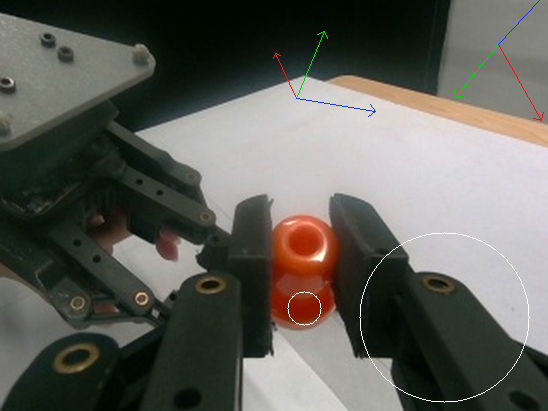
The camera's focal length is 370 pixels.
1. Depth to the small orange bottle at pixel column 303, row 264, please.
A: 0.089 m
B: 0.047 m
A
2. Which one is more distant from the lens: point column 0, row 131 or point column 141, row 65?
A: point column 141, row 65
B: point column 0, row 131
A
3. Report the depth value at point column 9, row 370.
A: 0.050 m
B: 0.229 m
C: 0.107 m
B
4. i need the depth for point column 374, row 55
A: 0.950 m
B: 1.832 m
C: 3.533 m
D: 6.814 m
A
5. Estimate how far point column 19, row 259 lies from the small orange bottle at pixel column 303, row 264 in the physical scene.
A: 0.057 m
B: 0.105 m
B
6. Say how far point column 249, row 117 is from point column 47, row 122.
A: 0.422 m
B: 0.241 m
A
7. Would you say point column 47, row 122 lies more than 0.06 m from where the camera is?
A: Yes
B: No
A
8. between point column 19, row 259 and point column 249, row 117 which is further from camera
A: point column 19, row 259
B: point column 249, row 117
B
